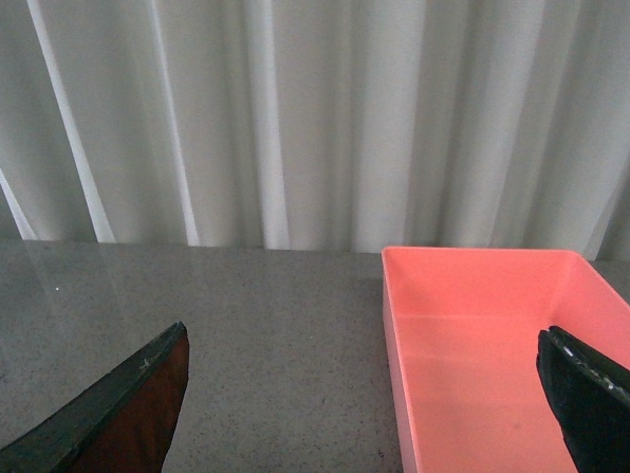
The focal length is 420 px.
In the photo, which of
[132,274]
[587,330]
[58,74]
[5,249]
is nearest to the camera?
[587,330]

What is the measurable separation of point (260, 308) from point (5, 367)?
0.316 meters

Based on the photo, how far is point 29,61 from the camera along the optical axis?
65.3 centimetres

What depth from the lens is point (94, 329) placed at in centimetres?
56.8

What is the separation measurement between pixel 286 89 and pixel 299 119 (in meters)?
0.049

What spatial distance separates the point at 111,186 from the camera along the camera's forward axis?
72.2cm

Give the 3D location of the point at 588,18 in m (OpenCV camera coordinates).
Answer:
(0.362, -0.289, 0.551)

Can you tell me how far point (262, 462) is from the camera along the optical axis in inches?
15.50

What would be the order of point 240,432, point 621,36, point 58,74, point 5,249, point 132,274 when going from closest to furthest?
point 240,432
point 621,36
point 58,74
point 132,274
point 5,249

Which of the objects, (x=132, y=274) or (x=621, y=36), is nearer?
(x=621, y=36)

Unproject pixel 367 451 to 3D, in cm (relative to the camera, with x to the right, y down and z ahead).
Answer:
(5.1, 20.8, 40.2)

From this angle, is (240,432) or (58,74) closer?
(240,432)

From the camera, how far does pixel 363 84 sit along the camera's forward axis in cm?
61.9

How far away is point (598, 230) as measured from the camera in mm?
661

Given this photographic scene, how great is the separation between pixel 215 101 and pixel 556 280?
553 mm

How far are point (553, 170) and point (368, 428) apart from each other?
505 millimetres

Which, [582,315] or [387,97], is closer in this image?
[582,315]

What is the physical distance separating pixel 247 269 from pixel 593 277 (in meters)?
0.488

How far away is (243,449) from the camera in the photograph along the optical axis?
0.407 metres

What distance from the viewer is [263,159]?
678mm

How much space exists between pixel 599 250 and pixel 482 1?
454mm

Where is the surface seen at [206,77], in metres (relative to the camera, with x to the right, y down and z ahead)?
(-0.160, -0.235, 0.628)

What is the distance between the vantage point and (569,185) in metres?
0.656
